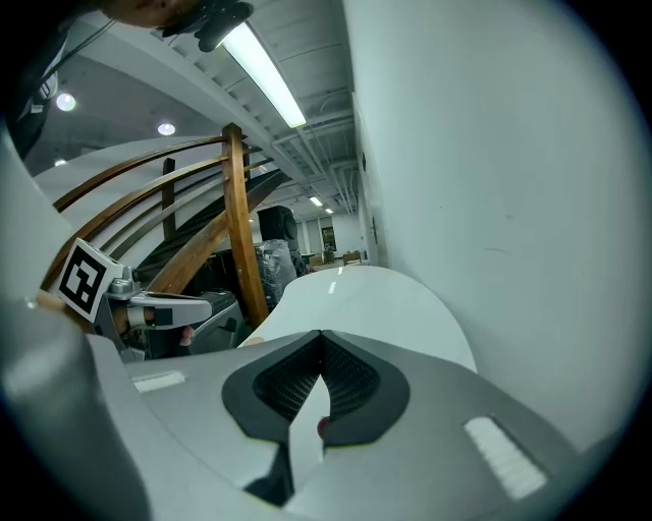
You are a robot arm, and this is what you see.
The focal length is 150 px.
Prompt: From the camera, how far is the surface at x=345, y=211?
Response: 4.18 m, roughly.

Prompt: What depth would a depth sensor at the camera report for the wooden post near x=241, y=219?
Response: Estimated at 1.25 m.

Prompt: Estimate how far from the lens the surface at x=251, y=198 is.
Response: Estimated at 1.60 m.

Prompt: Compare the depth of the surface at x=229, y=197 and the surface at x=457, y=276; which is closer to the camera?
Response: The closer one is the surface at x=457, y=276.

